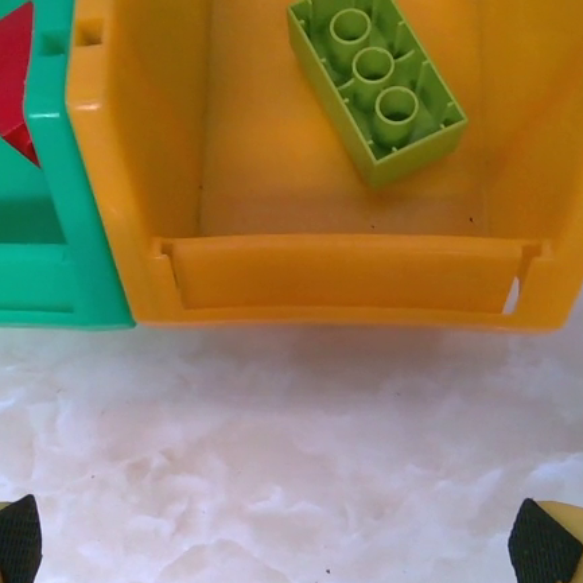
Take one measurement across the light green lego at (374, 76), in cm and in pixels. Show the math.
True span: about 3.5 cm
Opposite edges: (323, 105), (423, 49)
Apparent span = sqrt((423 - 323)^2 + (105 - 49)^2) = 115 px
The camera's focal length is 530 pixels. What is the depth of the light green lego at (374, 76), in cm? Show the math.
Distance = focal length * true span / apparent span = 530 * 3.5 / 115 = 16.1 cm
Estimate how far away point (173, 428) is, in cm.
18.2
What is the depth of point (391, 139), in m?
0.17
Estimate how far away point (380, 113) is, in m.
0.16
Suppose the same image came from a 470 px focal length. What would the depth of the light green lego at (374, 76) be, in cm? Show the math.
Distance = focal length * true span / apparent span = 470 * 3.5 / 115 = 14.3 cm
